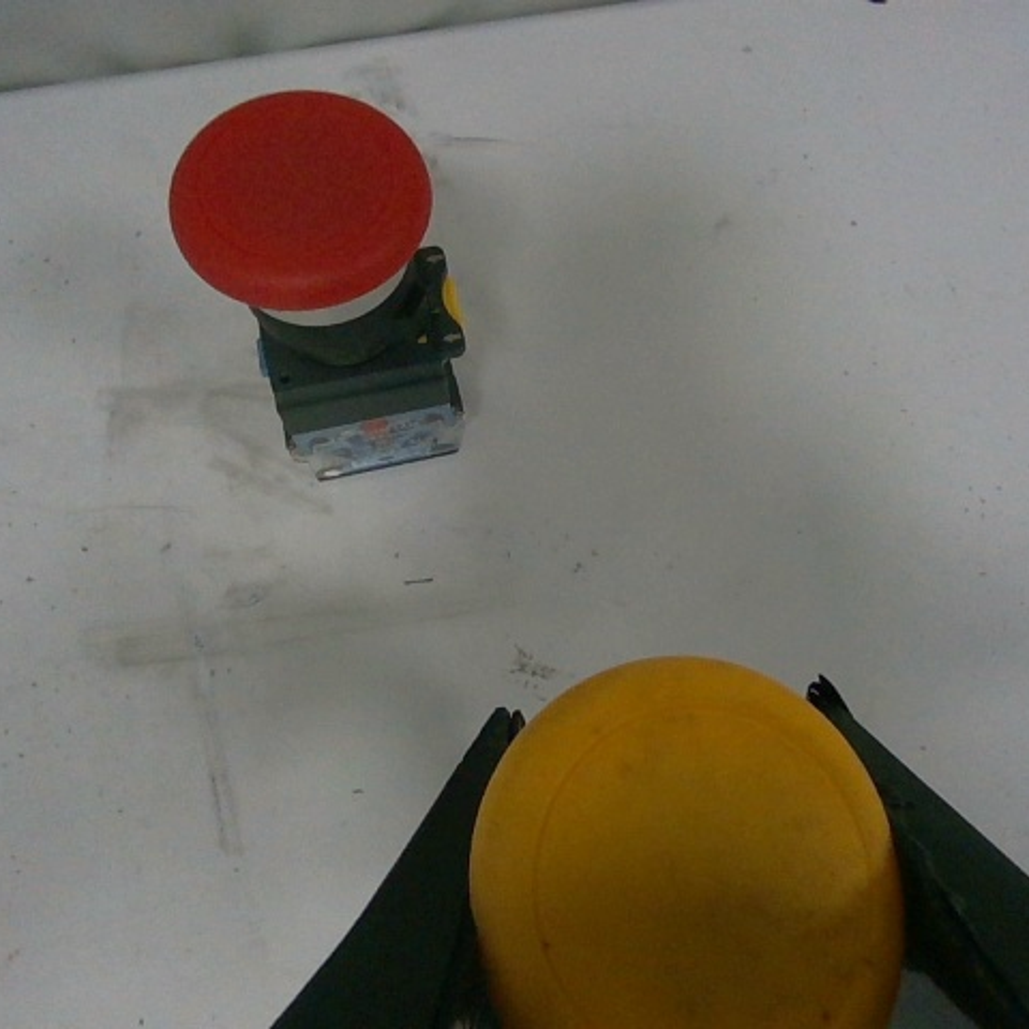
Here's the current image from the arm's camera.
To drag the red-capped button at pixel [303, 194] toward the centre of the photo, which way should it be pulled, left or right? right
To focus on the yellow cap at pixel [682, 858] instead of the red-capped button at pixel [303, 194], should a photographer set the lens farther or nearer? nearer
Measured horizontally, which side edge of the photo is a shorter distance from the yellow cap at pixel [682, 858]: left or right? right
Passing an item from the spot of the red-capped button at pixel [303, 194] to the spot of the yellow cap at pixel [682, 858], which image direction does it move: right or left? right
